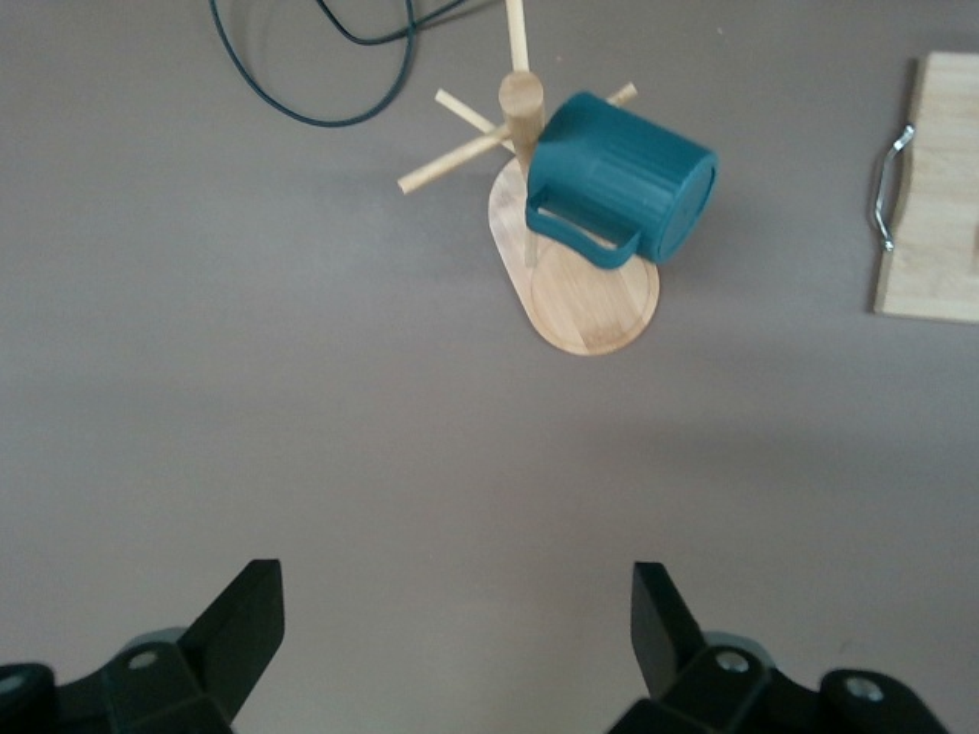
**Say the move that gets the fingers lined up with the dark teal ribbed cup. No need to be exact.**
81 mm to the right / 162 mm up.

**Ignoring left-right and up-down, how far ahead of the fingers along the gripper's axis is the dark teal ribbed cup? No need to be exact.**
Approx. 203 mm.

